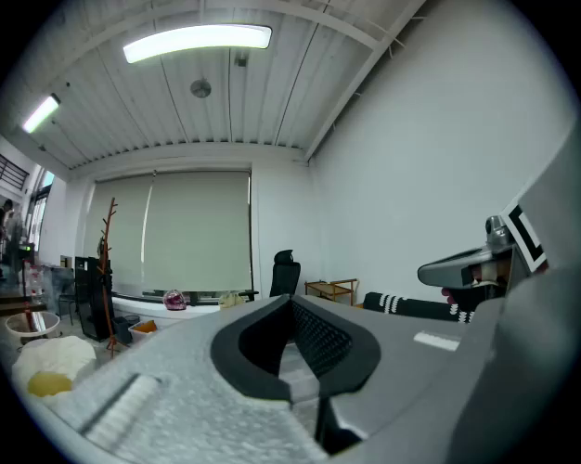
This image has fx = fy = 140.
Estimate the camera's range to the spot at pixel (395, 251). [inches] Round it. Approximately 38 inches.
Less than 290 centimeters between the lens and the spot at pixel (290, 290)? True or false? True
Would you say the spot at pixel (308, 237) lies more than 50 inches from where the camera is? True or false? True
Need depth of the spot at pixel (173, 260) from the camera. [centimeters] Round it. 160 centimeters or so.
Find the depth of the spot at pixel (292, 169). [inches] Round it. 89 inches.
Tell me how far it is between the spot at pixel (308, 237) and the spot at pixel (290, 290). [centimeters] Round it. 91 centimeters
